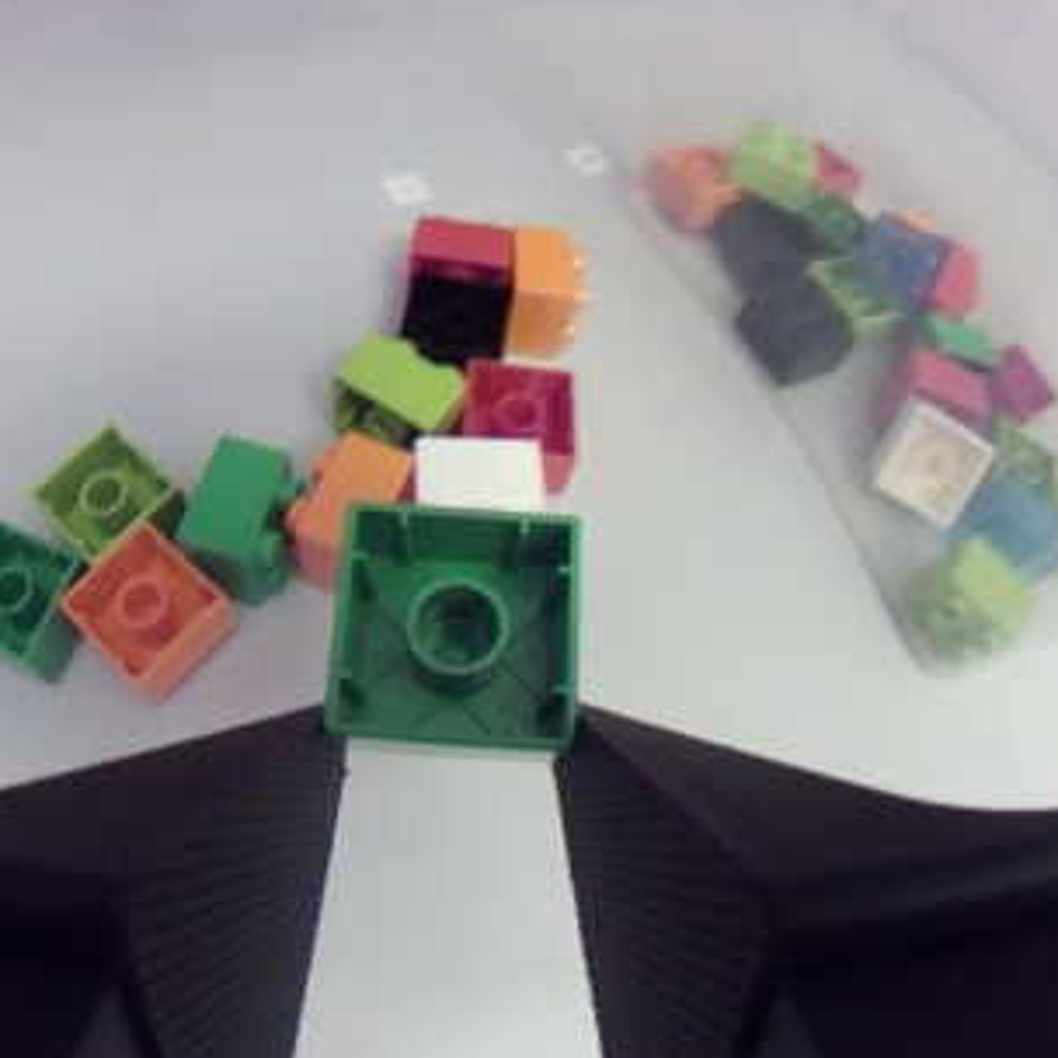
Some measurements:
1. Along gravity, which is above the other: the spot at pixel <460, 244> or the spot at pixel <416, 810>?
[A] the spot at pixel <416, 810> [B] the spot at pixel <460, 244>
B
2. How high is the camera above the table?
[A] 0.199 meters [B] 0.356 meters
A
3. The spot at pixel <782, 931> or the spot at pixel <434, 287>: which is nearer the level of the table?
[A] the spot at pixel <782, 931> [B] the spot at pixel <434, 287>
B
